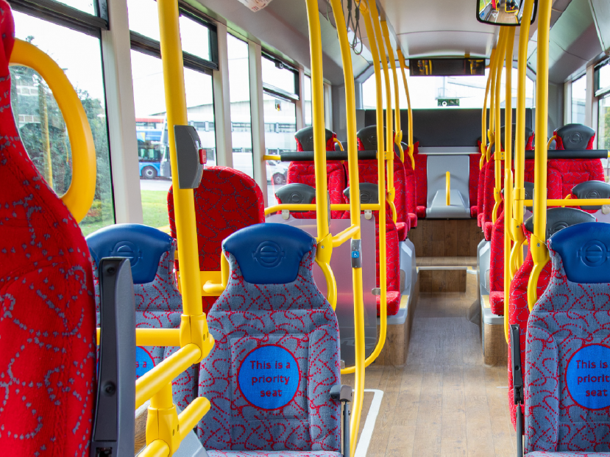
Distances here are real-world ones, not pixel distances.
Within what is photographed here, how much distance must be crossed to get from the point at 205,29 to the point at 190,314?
4.36 meters

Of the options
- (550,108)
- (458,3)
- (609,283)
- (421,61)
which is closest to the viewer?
(609,283)

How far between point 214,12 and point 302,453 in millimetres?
3907

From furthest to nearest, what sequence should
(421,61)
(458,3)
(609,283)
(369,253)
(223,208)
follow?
(421,61) → (458,3) → (369,253) → (223,208) → (609,283)

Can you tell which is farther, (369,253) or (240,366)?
(369,253)

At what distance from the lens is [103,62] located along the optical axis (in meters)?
3.41

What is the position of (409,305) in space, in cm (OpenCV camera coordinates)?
(77, 57, 391)

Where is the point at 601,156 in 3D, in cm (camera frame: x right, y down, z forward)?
(200, -49, 340)

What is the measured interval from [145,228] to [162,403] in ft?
3.80

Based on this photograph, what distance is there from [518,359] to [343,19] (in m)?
1.37

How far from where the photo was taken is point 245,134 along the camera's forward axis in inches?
238

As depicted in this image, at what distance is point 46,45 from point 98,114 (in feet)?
1.55

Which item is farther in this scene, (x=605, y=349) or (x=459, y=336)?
(x=459, y=336)

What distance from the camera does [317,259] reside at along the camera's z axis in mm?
1867

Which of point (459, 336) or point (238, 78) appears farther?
point (238, 78)

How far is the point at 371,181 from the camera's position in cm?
511

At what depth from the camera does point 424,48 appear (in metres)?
7.59

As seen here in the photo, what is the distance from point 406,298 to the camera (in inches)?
150

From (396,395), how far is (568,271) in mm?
1656

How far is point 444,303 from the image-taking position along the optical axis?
187 inches

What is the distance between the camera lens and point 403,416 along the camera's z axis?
278cm

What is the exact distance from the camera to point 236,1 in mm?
4528

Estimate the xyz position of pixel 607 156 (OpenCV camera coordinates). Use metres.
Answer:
(2.05, -0.49, 3.40)
